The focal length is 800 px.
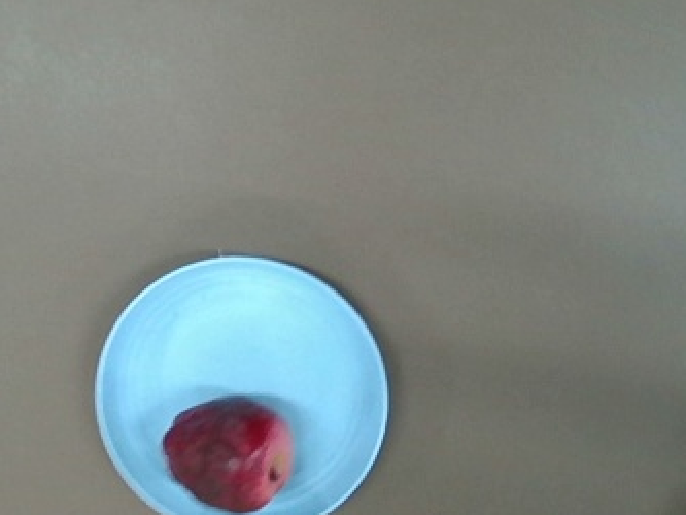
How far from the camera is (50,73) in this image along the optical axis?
1.712ft

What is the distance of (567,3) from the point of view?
0.531 meters

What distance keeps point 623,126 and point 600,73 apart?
1.49 inches

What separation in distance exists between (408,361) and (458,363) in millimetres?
34

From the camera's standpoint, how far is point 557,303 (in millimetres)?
560

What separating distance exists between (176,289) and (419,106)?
0.665ft

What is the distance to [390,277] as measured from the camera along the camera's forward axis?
0.553 m

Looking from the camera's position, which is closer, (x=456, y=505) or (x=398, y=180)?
(x=398, y=180)

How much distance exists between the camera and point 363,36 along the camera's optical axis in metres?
0.528

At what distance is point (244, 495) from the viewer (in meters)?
0.513

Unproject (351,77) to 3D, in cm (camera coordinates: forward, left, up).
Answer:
(53.1, -0.4, 11.8)

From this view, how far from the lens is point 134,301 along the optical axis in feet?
1.730

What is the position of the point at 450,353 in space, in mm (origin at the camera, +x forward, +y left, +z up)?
(563, -72, -66)

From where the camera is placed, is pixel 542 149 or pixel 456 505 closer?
pixel 542 149

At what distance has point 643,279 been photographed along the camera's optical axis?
0.560 m

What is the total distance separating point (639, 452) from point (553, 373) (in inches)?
3.25
